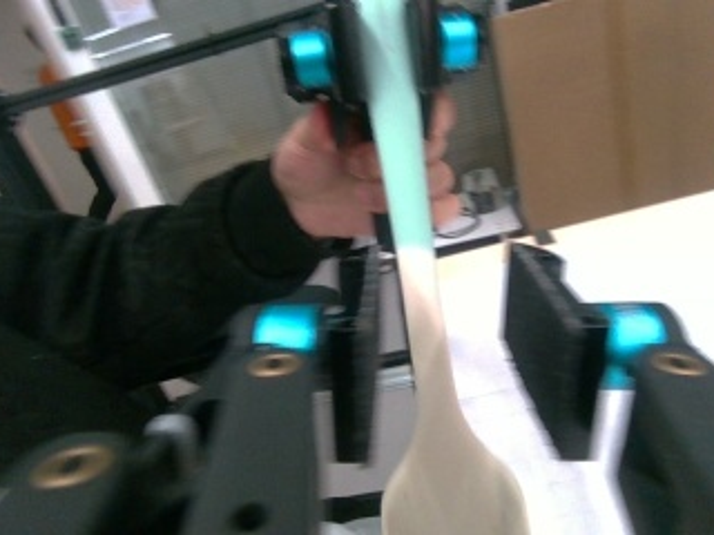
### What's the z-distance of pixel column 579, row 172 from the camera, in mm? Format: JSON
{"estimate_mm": 1820}

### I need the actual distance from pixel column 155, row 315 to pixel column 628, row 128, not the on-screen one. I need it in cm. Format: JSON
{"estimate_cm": 187.8}

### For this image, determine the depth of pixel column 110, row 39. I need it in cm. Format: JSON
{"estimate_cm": 219.5}

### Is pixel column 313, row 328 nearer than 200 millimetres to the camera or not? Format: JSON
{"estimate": true}

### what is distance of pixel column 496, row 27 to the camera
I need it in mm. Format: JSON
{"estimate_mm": 1639}

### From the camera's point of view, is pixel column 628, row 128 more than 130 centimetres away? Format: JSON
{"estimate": true}

